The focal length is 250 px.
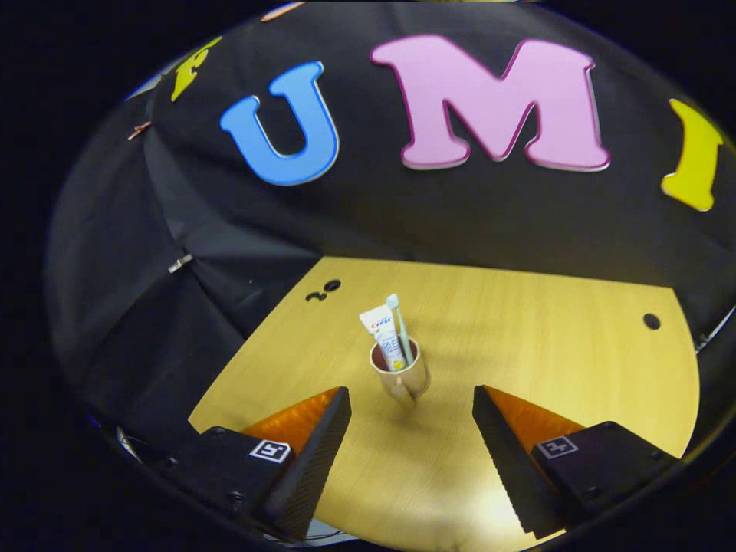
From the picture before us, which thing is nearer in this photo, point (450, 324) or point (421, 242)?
point (450, 324)

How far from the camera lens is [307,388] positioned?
17.28 inches

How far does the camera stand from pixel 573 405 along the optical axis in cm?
22.7

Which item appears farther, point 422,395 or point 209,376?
point 209,376

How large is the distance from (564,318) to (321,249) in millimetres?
683

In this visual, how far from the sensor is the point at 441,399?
33.8cm

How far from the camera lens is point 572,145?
214mm

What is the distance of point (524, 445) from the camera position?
61 mm

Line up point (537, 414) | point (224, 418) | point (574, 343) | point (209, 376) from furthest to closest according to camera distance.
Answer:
point (209, 376) → point (224, 418) → point (574, 343) → point (537, 414)

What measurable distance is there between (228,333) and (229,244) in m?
0.437

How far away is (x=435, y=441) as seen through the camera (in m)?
0.281

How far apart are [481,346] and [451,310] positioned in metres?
0.118

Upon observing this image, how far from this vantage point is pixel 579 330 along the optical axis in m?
0.324

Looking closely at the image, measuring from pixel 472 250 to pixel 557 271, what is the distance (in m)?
0.213

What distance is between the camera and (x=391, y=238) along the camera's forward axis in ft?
1.889

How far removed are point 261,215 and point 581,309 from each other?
0.857 metres

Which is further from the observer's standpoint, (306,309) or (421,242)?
(306,309)

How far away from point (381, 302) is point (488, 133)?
1.501 feet

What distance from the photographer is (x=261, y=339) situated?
23.88 inches

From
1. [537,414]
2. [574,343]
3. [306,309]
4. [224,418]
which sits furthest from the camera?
[306,309]

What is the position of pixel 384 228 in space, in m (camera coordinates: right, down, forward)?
(0.036, -0.122, 0.552)

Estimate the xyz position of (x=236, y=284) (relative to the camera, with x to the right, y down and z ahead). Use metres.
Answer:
(-0.498, 0.033, 0.834)

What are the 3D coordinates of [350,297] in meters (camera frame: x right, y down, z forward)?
(-0.045, 0.063, 0.632)
